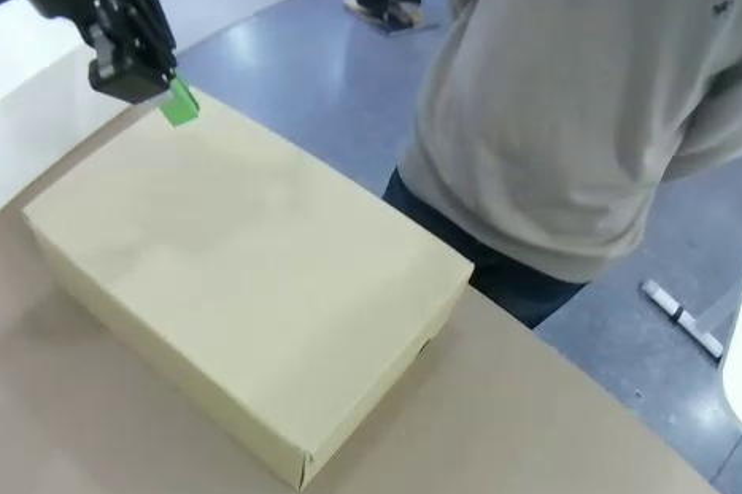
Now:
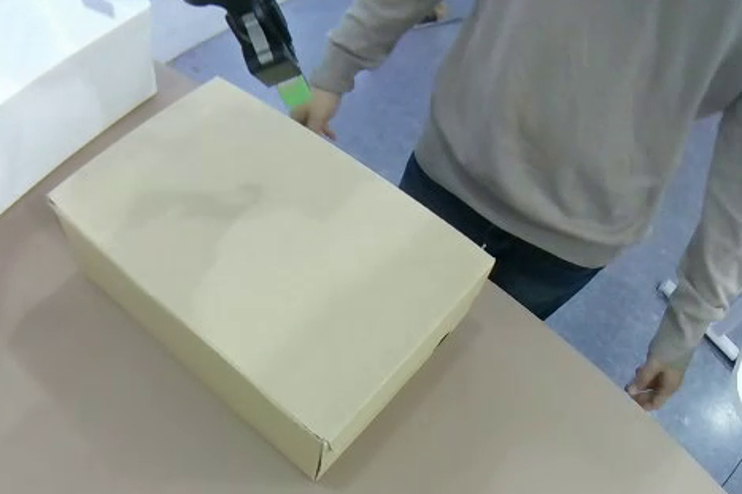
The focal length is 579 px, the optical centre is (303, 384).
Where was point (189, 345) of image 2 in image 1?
[168, 358]
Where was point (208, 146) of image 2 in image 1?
[183, 157]
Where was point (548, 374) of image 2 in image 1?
[532, 377]
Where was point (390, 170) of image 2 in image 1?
[370, 179]
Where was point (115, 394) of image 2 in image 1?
[95, 410]
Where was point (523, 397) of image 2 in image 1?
[507, 402]
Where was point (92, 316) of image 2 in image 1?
[71, 331]
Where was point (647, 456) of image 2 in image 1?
[634, 457]
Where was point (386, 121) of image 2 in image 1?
[365, 128]
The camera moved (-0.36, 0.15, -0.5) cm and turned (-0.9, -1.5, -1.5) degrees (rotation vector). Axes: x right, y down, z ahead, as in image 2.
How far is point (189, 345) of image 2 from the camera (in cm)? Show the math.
Match in image 1: (168, 358)
Lens distortion: small
Corrected for the turn = (168, 358) rotated by (0.9, 1.5, 1.5) degrees = (185, 346)
Shift in x = 185 - 189 = -4 px, too small to triangulate
Estimated depth ~ 46.1 cm
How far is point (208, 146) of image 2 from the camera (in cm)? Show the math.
Match in image 1: (183, 157)
Lens distortion: too large to triangulate
Estimated depth ~ 49.1 cm
